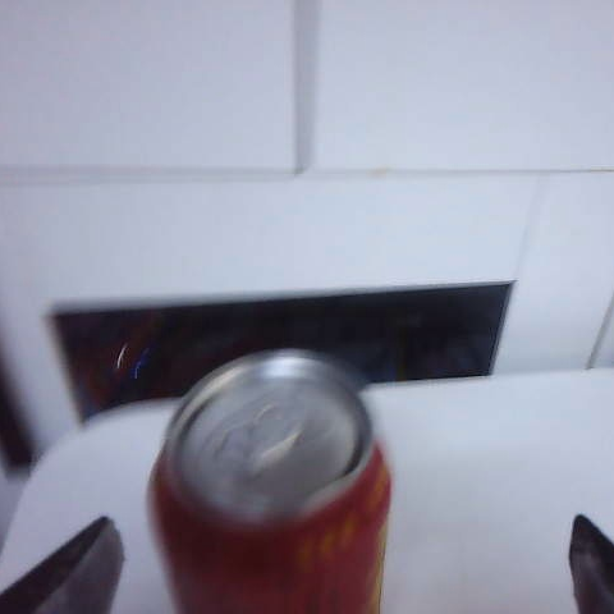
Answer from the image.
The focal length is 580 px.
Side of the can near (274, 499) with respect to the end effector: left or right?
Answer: I'm going with left.
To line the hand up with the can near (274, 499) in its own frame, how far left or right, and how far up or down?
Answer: You'd move 2.0 centimeters left and 2.8 centimeters down.
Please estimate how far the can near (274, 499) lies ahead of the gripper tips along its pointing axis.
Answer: That'd be 3.0 centimeters.
